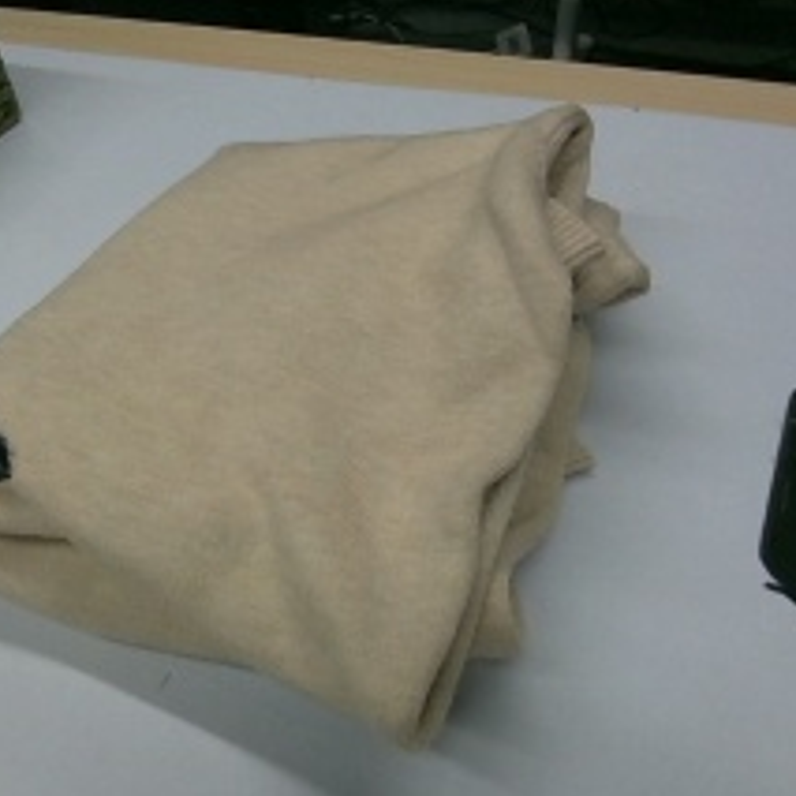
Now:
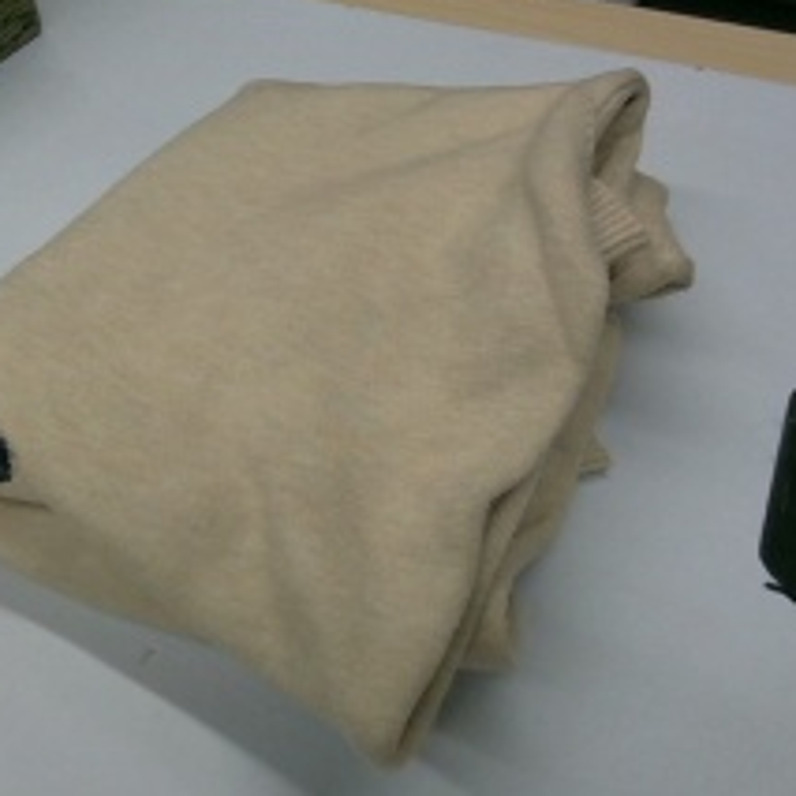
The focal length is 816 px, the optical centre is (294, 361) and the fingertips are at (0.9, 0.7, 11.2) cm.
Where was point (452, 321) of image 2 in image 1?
[432, 333]
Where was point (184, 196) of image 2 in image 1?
[172, 246]
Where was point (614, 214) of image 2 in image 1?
[571, 228]
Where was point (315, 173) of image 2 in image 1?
[293, 218]
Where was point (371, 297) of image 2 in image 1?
[356, 319]
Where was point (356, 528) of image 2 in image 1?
[360, 528]
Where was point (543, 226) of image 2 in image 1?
[507, 239]
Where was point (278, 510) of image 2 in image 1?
[285, 517]
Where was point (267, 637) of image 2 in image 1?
[283, 639]
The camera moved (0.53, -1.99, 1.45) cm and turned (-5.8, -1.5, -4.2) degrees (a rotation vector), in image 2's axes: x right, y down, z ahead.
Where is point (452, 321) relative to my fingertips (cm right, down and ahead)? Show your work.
Same point in image 1: (432, 333)
Lens distortion: small
With the camera's turn undone = (432, 333) rotated by (5.8, 1.5, 4.2) degrees = (460, 261)
Parallax in y = 261 - 321 = -60 px
Pixels from centre = 261 - 361 = -100 px
Depth = (focal length * move down - pixels from centre * move ahead) / parallax = (816 * (-1.99) - (-100) * 1.45) / (-60) = (-1623.84 - (-145)) / (-60) = -1478.84 / (-60) = 24.6 cm
Right of the camera = (x - centre x) * depth / focal length = (452 - 294) * 24.6 / 816 = 4.8 cm
Down from the camera = (y - centre y) * depth / focal length = (321 - 361) * 24.6 / 816 = -1.2 cm
From the fingertips = (right, down, depth) - fingertips = (4.8, -1.2, 24.6) - (0.9, 0.7, 11.2) = (3.9, -1.9, 13.4) cm
If I closed now, would that point be between the fingertips? no
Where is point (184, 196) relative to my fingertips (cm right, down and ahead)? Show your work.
Same point in image 1: (172, 246)
Lens distortion: small
With the camera's turn undone = (172, 246) rotated by (5.8, 1.5, 4.2) degrees = (203, 153)
Parallax in y = 153 - 196 = -43 px
Pixels from centre = 153 - 361 = -208 px
Depth = (focal length * move down - pixels from centre * move ahead) / parallax = (816 * (-1.99) - (-208) * 1.45) / (-43) = (-1623.84 - (-301.6)) / (-43) = -1322.24 / (-43) = 30.7 cm
Right of the camera = (x - centre x) * depth / focal length = (184 - 294) * 30.7 / 816 = -4.1 cm
Down from the camera = (y - centre y) * depth / focal length = (196 - 361) * 30.7 / 816 = -6.2 cm
From the fingertips = (right, down, depth) - fingertips = (-4.1, -6.2, 30.7) - (0.9, 0.7, 11.2) = (-5.0, -6.9, 19.5) cm
If I closed now, would that point be between the fingertips? no
